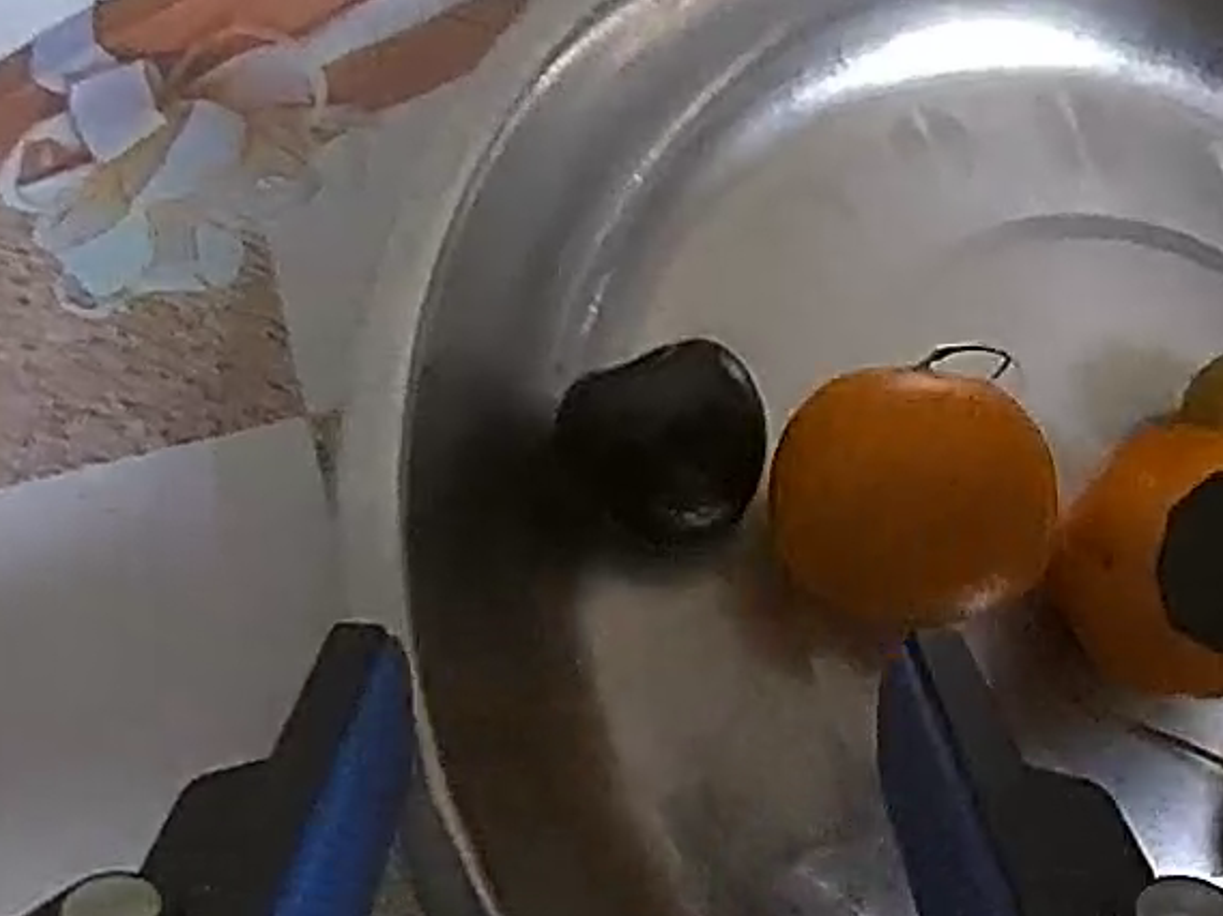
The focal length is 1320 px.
Q: which way would the loose orange at <912, 497> have to go, left or right, to be in the middle of the frame horizontally?
A: left
Q: Left or right: which way does the loose orange at <912, 497> travel to reach the dark fruit at <665, 444> in this shot?
A: left
Q: Is the width of the dark fruit at <665, 444> under 1 centimetre?
A: no
